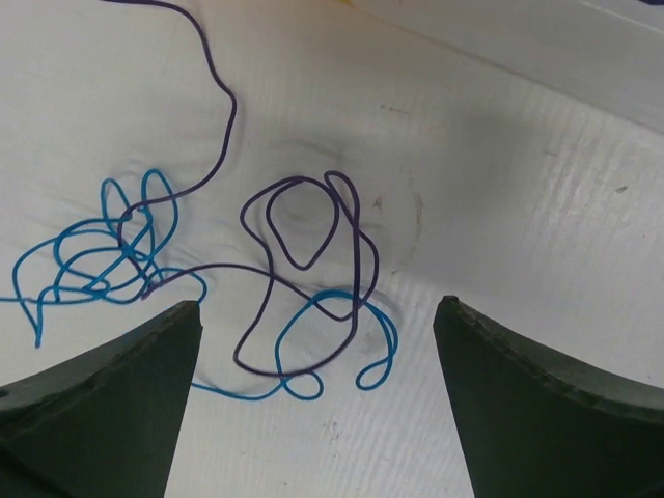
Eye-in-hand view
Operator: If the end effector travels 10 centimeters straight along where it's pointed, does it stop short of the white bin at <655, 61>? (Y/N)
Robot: N
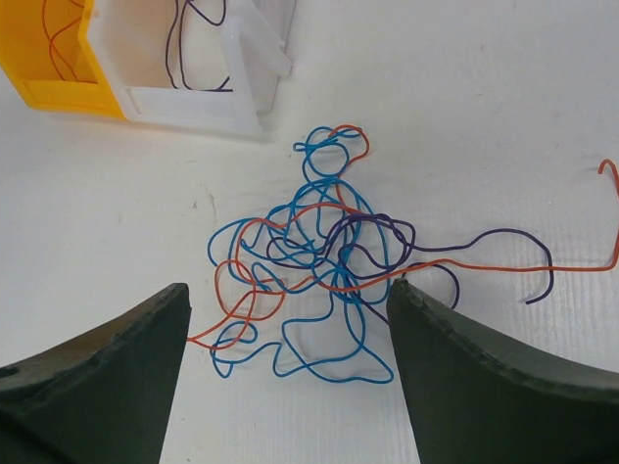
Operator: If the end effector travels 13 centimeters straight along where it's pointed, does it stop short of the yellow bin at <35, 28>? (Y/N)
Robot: Y
